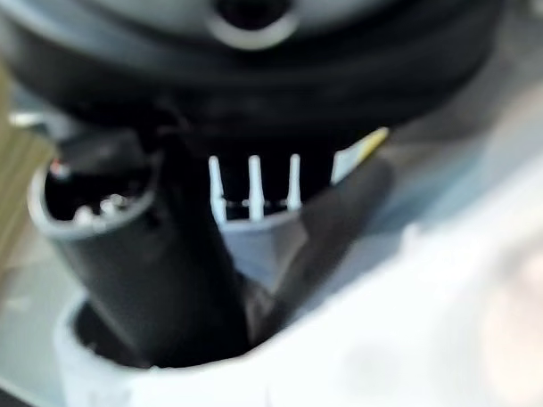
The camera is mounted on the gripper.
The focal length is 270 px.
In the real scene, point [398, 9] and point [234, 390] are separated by 8.5 cm, point to point.
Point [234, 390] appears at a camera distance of 6.5 cm.
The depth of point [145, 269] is 6.4 cm.
